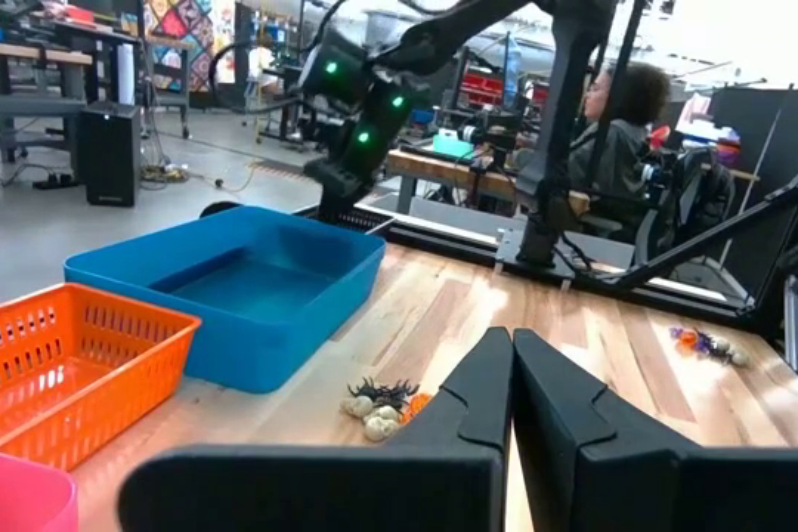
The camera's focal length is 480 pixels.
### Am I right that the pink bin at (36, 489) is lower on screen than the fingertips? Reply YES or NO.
YES

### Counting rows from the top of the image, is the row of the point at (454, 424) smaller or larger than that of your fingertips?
larger

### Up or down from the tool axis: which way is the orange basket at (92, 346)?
down

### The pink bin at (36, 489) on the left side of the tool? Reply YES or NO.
YES

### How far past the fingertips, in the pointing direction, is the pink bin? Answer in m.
0.058 m

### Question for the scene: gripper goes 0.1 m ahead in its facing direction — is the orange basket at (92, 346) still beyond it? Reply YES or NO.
YES

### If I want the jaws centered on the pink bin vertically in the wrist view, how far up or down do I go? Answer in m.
down 0.099 m

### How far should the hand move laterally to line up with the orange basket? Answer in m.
left 0.306 m

